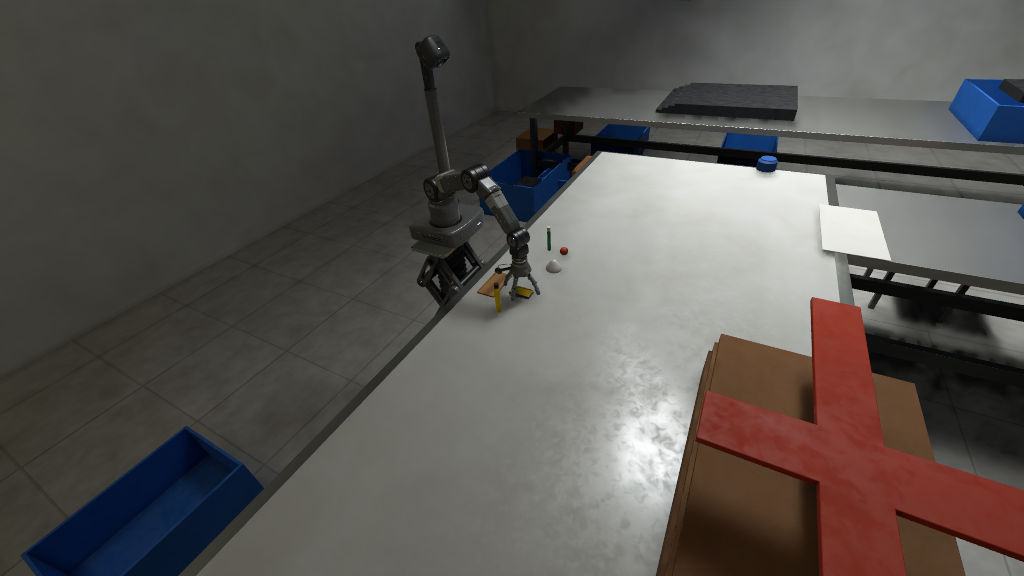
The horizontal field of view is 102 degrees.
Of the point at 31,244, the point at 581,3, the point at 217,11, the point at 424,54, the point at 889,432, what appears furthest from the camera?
the point at 581,3

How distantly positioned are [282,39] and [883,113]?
5.161 m

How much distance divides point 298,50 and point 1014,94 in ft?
18.328

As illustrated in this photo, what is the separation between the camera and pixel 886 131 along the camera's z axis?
2.975m

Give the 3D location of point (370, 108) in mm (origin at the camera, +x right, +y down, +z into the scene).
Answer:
(-1658, -2104, 4850)

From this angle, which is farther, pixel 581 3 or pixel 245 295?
pixel 581 3

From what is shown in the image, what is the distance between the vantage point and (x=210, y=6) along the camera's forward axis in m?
3.260

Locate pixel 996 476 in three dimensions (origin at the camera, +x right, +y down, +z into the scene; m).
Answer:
(2.116, 0.823, 1.808)

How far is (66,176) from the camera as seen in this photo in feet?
9.129

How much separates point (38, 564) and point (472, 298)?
1.965 metres

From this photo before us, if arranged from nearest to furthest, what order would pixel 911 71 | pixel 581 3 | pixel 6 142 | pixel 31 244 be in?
pixel 6 142, pixel 31 244, pixel 911 71, pixel 581 3

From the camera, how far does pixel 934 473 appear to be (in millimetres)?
678

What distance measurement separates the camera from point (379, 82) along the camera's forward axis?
487.6 cm

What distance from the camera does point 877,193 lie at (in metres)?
2.256

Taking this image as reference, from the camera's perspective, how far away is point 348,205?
4527 mm

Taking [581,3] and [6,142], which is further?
[581,3]

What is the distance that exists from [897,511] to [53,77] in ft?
14.329

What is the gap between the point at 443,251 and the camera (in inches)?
70.67

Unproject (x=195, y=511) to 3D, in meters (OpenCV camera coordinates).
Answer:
(-1.303, 0.920, 1.703)

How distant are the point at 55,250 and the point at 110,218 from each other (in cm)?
37.2

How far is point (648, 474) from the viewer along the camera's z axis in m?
1.046

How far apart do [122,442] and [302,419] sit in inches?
38.43

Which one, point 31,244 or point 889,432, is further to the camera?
point 31,244
